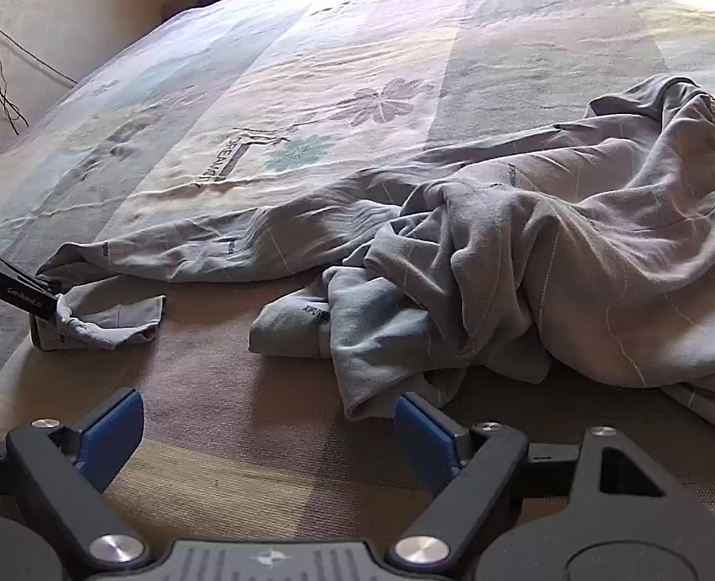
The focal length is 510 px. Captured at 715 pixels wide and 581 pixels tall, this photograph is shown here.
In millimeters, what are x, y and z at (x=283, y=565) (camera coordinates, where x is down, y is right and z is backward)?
(32, -7, -54)

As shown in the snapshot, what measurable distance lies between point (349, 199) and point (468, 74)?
0.241 meters

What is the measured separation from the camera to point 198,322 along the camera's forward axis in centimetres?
35.9

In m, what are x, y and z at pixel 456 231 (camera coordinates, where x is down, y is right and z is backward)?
(-0.025, 0.042, -0.217)

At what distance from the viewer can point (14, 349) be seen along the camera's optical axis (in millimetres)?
416

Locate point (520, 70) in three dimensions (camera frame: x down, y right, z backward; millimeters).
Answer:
(-218, 172, -474)

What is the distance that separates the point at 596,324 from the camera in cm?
21.2

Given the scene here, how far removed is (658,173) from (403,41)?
18.40 inches

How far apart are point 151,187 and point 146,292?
0.201m

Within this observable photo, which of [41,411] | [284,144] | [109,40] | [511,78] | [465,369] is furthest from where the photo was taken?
[109,40]

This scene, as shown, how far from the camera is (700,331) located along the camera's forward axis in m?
0.214

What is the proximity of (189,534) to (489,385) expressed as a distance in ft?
0.570

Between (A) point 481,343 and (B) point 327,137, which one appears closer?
(A) point 481,343

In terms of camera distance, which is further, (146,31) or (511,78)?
(146,31)

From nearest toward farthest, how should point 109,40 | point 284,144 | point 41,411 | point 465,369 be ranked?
1. point 465,369
2. point 41,411
3. point 284,144
4. point 109,40

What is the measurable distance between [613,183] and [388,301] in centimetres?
18.2

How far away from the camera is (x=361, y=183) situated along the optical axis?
1.274 ft

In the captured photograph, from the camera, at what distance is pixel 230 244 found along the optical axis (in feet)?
1.348

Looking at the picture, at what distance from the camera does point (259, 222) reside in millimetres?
371

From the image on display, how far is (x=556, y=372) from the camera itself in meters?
0.244

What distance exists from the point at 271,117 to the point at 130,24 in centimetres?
229.6

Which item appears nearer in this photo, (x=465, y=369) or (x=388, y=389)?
(x=388, y=389)

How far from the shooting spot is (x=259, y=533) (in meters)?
0.234
